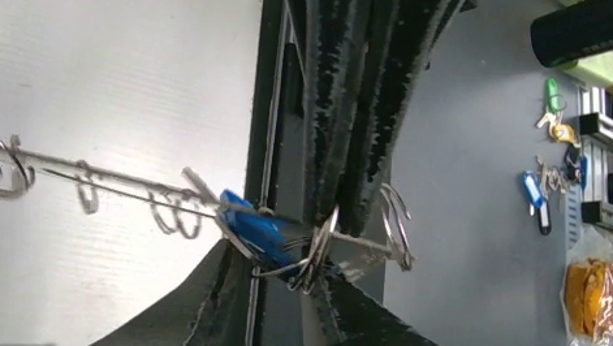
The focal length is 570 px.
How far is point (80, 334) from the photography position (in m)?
0.346

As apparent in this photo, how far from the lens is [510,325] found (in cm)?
64.1

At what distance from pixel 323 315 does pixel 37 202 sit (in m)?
0.301

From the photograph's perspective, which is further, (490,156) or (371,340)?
(490,156)

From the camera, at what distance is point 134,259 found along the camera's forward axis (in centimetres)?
37.5

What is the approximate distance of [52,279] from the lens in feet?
1.117

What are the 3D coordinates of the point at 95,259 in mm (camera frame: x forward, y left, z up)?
(359, 137, -56)

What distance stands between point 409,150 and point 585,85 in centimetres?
41.1

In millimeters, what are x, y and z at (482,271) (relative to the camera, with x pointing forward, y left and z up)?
(622, -190, -107)

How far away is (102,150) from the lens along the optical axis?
372 millimetres

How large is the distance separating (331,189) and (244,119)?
35.7cm

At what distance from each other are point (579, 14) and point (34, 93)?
2.131 feet

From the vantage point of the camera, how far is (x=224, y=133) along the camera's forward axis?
435mm

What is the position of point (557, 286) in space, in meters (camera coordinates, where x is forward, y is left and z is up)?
(0.716, -0.313, -0.142)

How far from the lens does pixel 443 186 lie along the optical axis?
1.964 feet

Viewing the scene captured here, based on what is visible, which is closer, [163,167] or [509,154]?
[163,167]

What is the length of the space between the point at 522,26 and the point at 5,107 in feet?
2.092

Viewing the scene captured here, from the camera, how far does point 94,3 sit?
38.3 centimetres

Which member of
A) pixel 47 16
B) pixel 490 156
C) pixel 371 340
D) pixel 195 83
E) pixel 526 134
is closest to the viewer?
pixel 371 340

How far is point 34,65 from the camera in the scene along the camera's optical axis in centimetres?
35.2

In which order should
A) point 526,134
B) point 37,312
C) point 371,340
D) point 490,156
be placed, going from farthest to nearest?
point 526,134, point 490,156, point 37,312, point 371,340

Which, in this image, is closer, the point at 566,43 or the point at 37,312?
the point at 37,312

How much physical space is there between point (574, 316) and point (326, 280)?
693 millimetres
